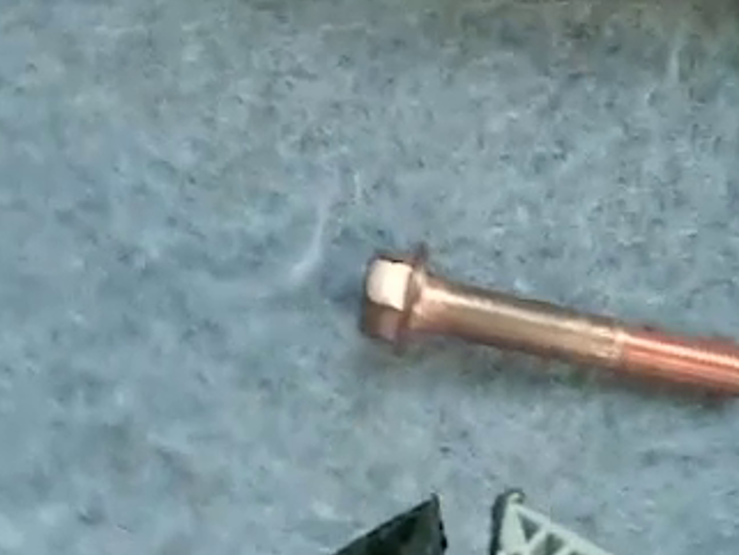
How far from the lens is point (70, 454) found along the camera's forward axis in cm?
18.8

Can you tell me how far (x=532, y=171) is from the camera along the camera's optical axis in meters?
0.19

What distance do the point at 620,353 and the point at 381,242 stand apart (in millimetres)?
48

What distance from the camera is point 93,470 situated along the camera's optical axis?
0.19 meters

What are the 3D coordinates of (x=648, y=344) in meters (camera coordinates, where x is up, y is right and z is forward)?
(-0.012, 0.050, 0.184)

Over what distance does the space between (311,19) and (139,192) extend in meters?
0.04

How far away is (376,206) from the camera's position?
0.627 feet

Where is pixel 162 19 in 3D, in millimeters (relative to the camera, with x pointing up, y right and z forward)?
(45, -36, 194)

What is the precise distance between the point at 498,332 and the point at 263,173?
0.166 feet

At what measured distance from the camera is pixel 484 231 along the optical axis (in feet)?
0.63

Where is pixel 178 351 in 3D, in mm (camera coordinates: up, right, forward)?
(-13, -34, 189)

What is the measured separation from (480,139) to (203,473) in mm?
78

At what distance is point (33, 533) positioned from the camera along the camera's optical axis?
0.613ft

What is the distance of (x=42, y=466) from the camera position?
0.615 feet

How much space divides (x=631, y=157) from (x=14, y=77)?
0.11m

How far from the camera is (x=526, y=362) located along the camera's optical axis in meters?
0.19

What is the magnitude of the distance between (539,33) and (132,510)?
113mm

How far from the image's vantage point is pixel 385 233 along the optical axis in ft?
0.63
